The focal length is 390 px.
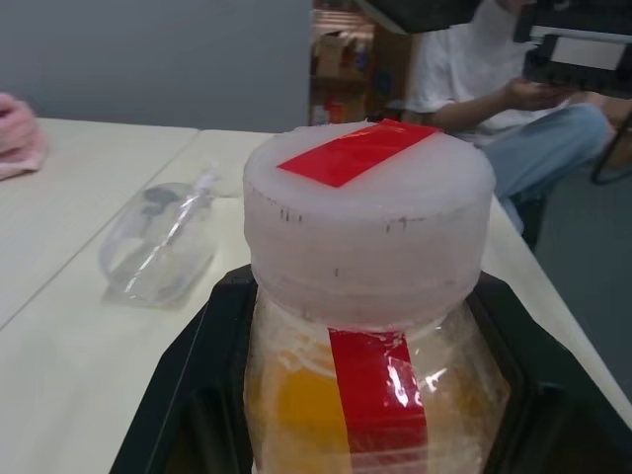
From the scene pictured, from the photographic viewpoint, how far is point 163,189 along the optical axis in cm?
28.8

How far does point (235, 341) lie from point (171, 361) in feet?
0.04

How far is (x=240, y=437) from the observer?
0.06 m

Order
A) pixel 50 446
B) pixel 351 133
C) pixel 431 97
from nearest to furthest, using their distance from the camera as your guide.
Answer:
pixel 351 133 → pixel 50 446 → pixel 431 97

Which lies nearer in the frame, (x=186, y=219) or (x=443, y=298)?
(x=443, y=298)

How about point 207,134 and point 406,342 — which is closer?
point 406,342

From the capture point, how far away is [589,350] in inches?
10.54

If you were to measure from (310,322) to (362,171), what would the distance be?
26 millimetres

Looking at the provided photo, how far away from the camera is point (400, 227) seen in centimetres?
5.4

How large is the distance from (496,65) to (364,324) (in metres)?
1.04

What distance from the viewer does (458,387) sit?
63 mm

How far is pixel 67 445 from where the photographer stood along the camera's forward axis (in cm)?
18.9

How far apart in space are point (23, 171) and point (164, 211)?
28.2 cm

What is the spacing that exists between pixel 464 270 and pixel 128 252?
25.0 centimetres

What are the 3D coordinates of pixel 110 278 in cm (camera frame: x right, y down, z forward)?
(-13.8, 2.6, 25.6)

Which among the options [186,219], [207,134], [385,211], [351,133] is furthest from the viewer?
[207,134]

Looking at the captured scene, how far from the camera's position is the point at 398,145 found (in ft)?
0.23

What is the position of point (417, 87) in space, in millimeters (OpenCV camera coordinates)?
(242, -374, 951)

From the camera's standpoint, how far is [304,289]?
6.0 cm

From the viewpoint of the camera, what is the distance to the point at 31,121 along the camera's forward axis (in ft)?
1.44

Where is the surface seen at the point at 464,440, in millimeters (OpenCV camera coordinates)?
(24, 33, 64)

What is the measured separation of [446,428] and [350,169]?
0.04 meters

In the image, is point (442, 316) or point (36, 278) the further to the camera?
point (36, 278)
